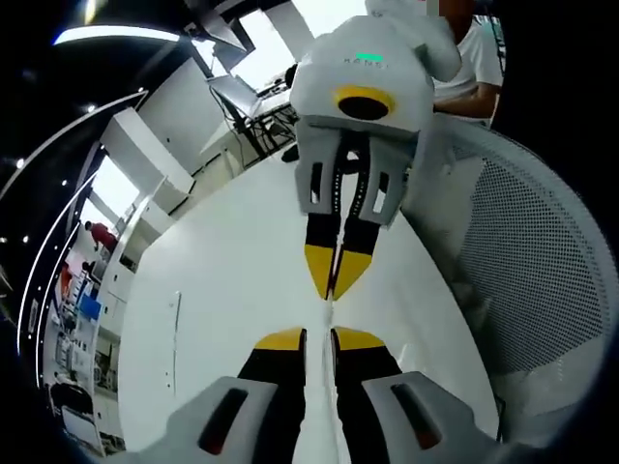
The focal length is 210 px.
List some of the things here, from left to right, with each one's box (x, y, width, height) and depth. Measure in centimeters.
1. white cabinet: [140, 200, 34, 35], 247.4 cm
2. laptop: [207, 75, 83, 44], 66.3 cm

